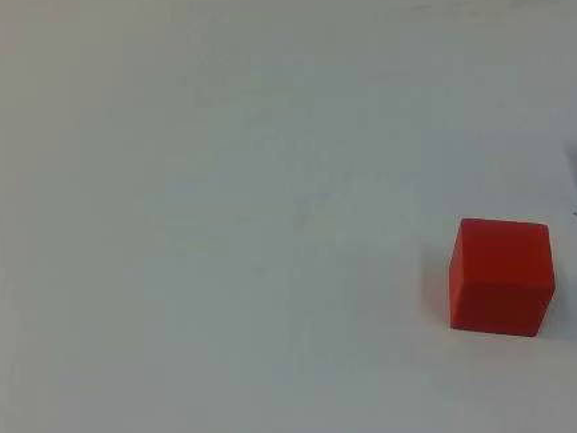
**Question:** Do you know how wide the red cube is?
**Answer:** Around 61 millimetres

